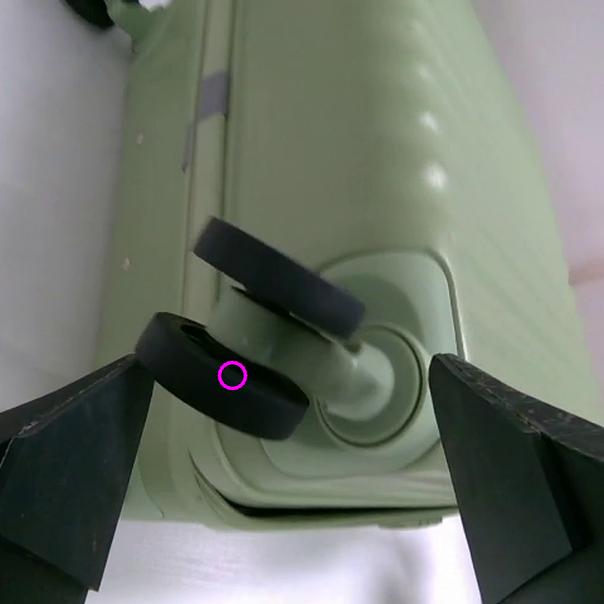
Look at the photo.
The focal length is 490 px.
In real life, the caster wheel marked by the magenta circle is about 47 mm long.
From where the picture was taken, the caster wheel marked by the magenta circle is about 120 mm away.
